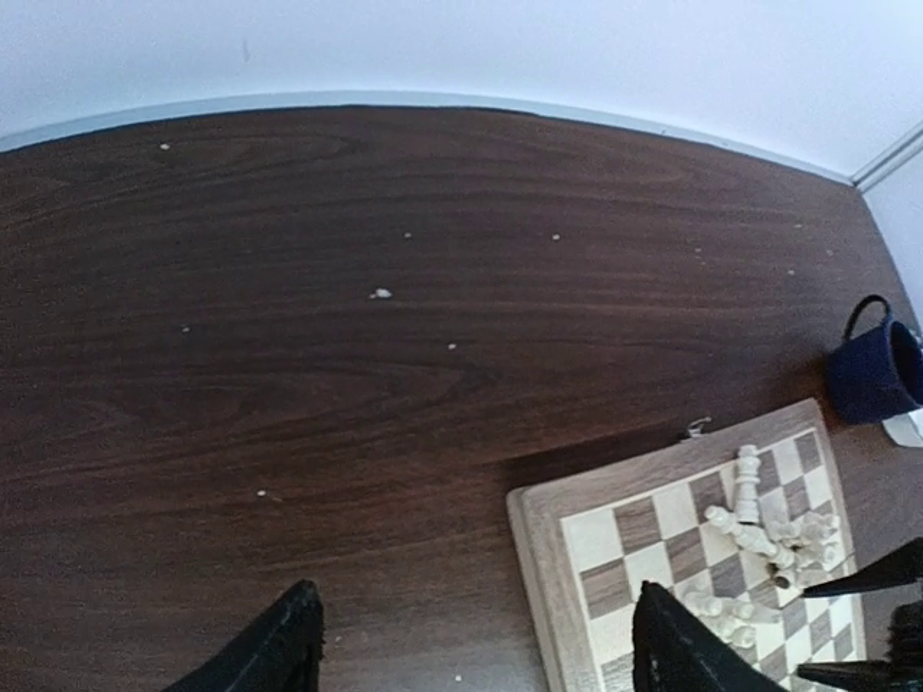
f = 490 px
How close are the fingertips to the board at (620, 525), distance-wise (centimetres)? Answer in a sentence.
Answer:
The board lies roughly 19.7cm from the fingertips.
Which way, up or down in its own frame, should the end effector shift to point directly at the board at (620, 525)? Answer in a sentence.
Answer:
To aim directly at the board at (620, 525), the end effector must shift, in its own frame, down.
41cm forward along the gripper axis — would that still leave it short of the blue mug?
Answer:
No
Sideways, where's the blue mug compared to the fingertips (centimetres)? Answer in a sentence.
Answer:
Lining my fingers up with the blue mug takes a sideways move of 35.3cm to the right.
